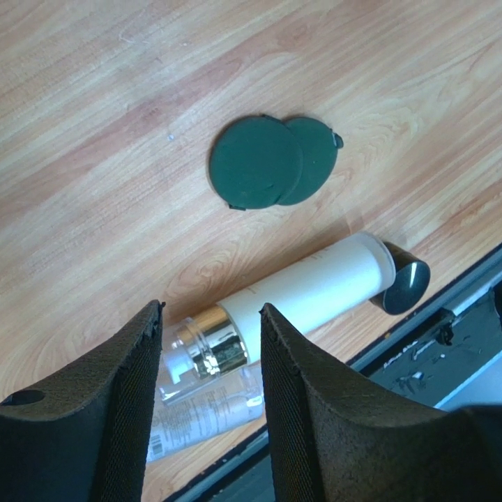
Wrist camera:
Q: What is the forward (approach-axis) distance from the jaw tips to the cream gold-necked bottle seen at [315, 293] in millimeters?
A: 79
Q: How far are the fingers' ends from the black round jar seen at [401, 284] in millimeters?
A: 215
Q: How far laterally do the gripper fingers have to travel to be aligned with the cream gold-necked bottle seen at [315, 293] in millimeters? Use signs: + is right.
A: +63
